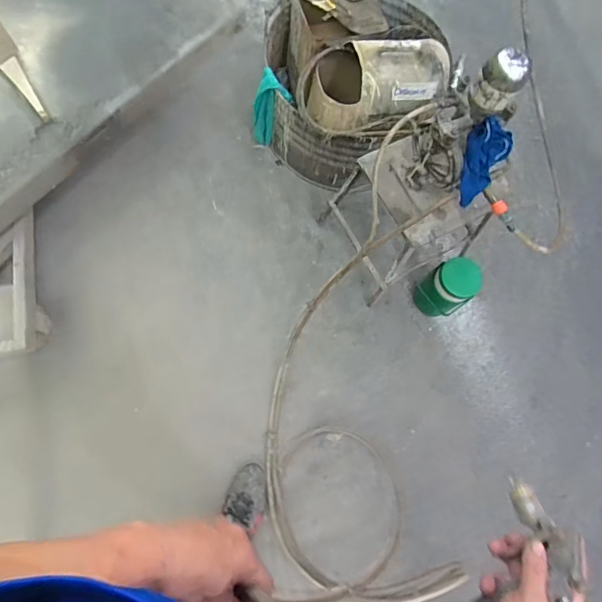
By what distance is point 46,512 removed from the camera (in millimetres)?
1231

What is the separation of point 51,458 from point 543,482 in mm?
1367

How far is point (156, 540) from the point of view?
0.405 meters

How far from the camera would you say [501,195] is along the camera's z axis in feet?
3.238

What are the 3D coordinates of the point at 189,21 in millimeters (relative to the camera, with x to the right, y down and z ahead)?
(-290, -734, 1104)

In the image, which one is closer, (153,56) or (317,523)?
(153,56)

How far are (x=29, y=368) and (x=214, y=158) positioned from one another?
2.690 ft

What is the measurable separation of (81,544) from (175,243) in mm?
1117

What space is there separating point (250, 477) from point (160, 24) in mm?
1195

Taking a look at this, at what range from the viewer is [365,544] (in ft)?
3.857

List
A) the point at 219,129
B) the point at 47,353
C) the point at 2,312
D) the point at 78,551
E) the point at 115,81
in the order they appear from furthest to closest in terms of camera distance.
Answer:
1. the point at 219,129
2. the point at 47,353
3. the point at 2,312
4. the point at 115,81
5. the point at 78,551

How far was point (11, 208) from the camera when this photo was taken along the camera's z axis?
39.02 inches

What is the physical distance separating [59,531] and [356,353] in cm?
90.5

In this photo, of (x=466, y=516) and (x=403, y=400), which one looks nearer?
(x=466, y=516)

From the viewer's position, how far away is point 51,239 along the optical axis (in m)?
1.319

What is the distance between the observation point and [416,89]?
108.7cm

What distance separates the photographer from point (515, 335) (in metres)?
1.420

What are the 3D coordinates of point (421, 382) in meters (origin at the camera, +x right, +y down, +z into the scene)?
(0.359, 0.235, 1.351)

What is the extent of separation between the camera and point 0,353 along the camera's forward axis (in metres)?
1.068

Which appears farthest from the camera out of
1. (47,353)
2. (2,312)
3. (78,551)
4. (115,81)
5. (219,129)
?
(219,129)

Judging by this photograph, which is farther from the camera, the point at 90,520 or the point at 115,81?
the point at 90,520

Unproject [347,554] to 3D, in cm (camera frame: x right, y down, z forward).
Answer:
(11.7, 61.3, 116.5)

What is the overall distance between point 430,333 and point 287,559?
2.357 ft
